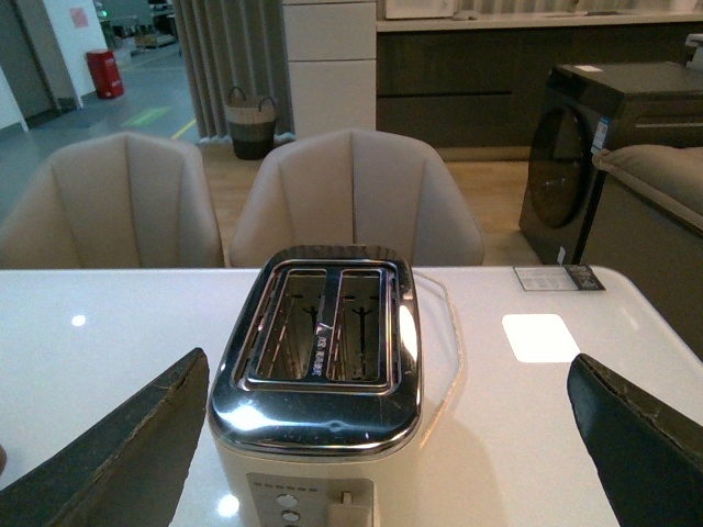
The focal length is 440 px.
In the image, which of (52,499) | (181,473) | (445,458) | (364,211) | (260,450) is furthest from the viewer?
(364,211)

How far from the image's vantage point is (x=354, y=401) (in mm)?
293

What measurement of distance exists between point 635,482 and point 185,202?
942 mm

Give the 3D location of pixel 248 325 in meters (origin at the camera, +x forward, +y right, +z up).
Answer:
(0.368, -0.086, -0.048)

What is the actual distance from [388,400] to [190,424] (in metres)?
0.218

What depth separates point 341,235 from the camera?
956mm

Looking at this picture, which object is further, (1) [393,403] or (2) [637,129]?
(2) [637,129]

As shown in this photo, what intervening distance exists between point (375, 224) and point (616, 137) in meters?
1.192

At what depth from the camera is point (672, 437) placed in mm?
72

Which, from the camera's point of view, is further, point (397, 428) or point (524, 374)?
point (524, 374)

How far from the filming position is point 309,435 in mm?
274

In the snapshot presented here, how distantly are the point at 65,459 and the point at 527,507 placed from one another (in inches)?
18.35

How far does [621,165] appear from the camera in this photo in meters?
1.510

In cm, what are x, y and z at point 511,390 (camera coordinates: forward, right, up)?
(54.6, 20.0, -15.3)

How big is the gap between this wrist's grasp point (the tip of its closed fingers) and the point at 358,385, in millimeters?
213

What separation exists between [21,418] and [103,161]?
1.992 feet

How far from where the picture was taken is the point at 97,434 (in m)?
0.071

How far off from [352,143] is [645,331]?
0.634 meters

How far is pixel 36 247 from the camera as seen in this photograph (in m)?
0.902

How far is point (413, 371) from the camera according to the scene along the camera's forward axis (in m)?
0.319

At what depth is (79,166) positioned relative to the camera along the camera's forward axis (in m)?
0.936

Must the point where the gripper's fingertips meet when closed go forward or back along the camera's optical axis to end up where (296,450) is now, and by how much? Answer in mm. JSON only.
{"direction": "forward", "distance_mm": 171}

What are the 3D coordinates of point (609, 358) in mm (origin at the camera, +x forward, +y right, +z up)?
(594, 352, -123)

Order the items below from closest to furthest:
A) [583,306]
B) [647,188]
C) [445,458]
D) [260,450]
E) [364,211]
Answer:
[260,450], [445,458], [583,306], [364,211], [647,188]

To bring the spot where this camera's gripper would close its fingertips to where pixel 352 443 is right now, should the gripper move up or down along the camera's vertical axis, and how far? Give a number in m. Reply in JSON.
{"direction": "down", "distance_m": 0.085}

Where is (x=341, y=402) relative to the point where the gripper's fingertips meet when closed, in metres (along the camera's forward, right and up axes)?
(0.192, -0.015, -0.067)

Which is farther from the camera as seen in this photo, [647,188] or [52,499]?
[647,188]
